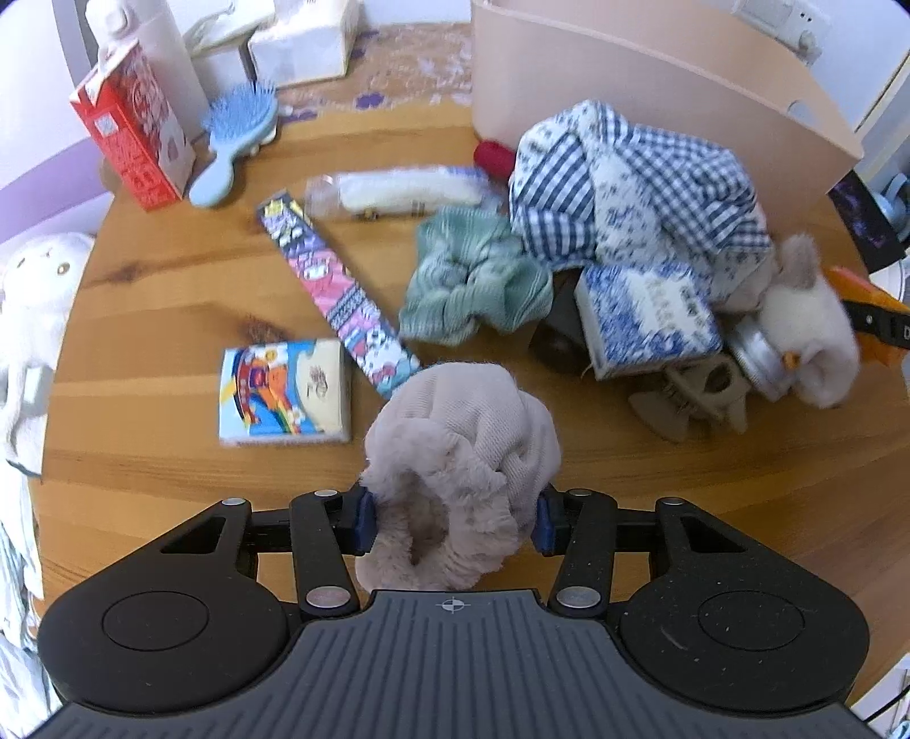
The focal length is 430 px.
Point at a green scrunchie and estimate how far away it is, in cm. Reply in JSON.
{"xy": [475, 273], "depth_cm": 18.3}
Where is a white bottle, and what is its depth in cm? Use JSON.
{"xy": [169, 70], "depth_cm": 18.8}
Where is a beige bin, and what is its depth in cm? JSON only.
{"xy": [677, 65], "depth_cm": 16.0}
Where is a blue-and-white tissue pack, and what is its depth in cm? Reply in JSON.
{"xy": [646, 319], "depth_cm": 16.5}
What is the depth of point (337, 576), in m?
0.07
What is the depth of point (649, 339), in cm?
16.2
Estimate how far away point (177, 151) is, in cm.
22.0
